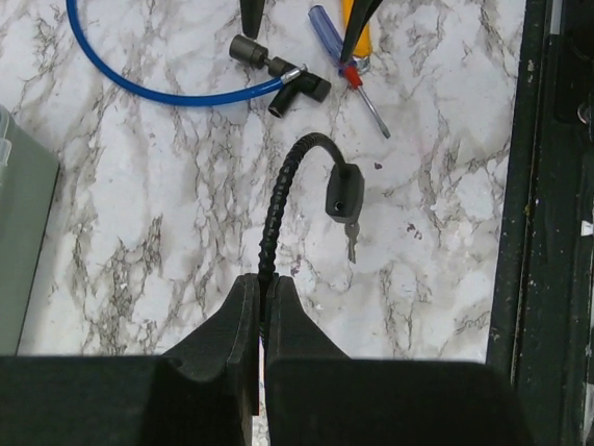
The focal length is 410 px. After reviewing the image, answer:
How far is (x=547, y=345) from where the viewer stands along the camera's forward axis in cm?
41.0

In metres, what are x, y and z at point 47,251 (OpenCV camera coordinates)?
(-0.301, 0.034, 0.478)

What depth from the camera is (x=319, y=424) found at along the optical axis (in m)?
0.030

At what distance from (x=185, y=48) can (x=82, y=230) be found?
0.870 ft

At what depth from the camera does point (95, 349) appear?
0.445m

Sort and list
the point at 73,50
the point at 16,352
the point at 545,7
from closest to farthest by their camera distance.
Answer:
the point at 16,352, the point at 545,7, the point at 73,50

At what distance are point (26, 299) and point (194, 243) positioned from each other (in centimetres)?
20.5

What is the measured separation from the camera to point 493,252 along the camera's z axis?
436 mm

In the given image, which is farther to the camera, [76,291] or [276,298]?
[76,291]

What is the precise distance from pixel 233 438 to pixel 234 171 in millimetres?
430

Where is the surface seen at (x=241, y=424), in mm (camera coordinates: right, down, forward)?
(-11, 40, 80)

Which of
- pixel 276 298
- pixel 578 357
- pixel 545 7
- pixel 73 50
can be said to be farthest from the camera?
pixel 73 50

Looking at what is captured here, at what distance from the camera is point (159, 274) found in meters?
0.460

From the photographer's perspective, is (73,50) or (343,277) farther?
(73,50)

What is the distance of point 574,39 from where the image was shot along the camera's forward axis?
1.534 feet

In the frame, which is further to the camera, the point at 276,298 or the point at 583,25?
the point at 583,25

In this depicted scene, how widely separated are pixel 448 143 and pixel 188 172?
304mm

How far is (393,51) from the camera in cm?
50.2

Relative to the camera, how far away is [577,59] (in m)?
0.468

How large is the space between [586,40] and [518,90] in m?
0.079

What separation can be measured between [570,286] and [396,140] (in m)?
0.238

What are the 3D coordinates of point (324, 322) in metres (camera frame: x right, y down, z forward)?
(0.029, 0.106, 0.433)

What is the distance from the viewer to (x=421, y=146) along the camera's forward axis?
470mm
